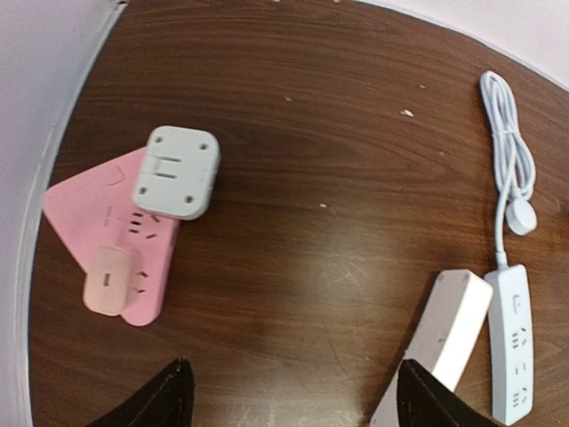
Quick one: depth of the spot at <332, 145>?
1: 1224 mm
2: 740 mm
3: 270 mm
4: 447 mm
3
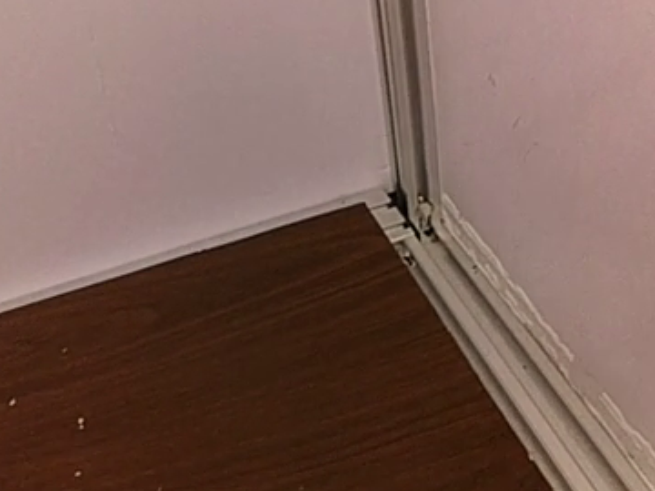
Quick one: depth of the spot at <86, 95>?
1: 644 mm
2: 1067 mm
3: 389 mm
3
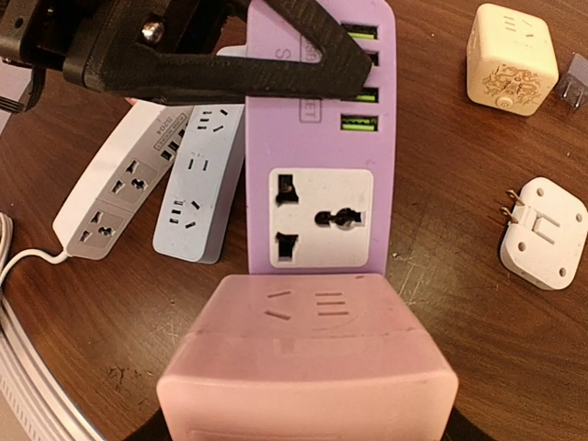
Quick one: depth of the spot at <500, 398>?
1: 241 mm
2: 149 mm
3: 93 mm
2
